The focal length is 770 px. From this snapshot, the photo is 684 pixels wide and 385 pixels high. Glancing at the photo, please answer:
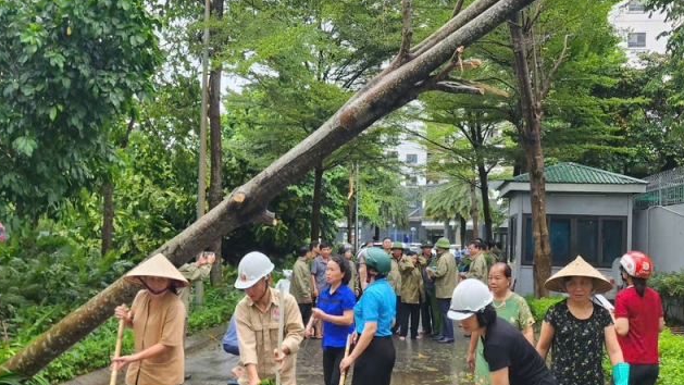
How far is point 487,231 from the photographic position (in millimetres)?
22517

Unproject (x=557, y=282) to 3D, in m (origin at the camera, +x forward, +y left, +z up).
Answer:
(5.15, -1.46, -0.61)

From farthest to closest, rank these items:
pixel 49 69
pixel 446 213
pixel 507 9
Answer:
pixel 446 213, pixel 49 69, pixel 507 9

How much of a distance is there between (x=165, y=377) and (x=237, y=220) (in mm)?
1774

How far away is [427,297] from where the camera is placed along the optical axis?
14.5 m

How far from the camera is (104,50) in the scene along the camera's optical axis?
9.32 metres

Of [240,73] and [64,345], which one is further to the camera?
[240,73]

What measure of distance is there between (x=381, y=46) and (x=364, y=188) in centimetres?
2058

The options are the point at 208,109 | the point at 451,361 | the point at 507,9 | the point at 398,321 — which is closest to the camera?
the point at 507,9

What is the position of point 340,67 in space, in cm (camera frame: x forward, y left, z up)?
(2203, 2, 352)

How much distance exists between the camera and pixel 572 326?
16.4ft

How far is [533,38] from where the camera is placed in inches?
585

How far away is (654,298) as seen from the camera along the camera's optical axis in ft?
19.1

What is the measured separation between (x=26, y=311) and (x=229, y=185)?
13.9 metres

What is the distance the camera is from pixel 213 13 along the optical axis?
16.9 metres

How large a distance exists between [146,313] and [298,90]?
12.9 meters

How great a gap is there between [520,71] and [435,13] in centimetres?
236

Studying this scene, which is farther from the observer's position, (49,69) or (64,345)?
(49,69)

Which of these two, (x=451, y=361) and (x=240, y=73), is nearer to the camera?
(x=451, y=361)

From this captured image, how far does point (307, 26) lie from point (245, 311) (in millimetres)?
10367

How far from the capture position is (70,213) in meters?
12.3

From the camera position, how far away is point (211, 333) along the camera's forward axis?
47.3ft

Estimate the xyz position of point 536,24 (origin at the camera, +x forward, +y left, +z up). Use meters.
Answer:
(14.80, -3.73, 3.21)
